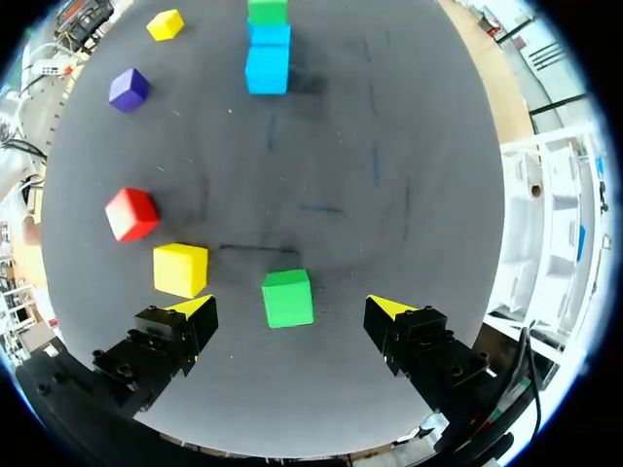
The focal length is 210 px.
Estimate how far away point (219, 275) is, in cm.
14.6
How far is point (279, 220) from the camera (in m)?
0.146
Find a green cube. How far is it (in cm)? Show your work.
Location: (286, 291)
Opposite edges: (263, 302), (311, 295)
Size in pixels = √((311 − 263)² + (302 − 295)²) = 49 px
Physical size ≈ 2.9 cm
Depth = focal length × physical size ÷ size in pixels = 210 × 2.9 ÷ 49 = 12.4 cm
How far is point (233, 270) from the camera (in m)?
0.146
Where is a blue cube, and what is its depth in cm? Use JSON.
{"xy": [267, 62], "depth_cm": 11.1}
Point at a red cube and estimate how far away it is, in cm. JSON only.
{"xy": [130, 211], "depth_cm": 10.9}
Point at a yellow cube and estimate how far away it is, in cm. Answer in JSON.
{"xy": [180, 265], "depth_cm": 11.4}
